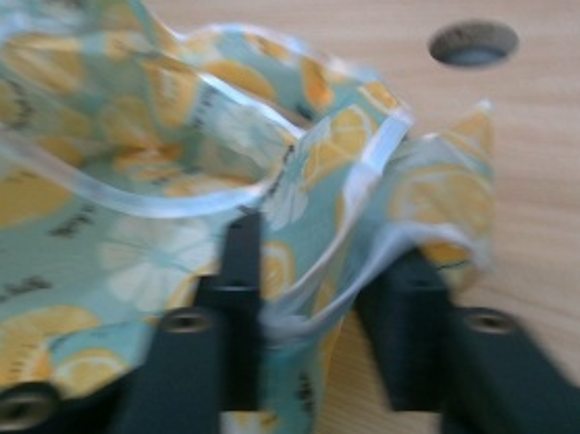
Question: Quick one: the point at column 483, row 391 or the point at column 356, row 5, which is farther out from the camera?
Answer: The point at column 356, row 5

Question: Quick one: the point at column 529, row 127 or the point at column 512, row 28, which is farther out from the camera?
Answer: The point at column 512, row 28

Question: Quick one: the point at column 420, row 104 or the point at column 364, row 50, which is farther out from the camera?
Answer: The point at column 364, row 50

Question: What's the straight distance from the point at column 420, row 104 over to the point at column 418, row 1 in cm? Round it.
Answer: 11cm

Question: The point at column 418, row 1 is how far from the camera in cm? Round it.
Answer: 32cm

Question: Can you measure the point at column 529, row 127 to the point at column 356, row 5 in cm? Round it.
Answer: 17cm

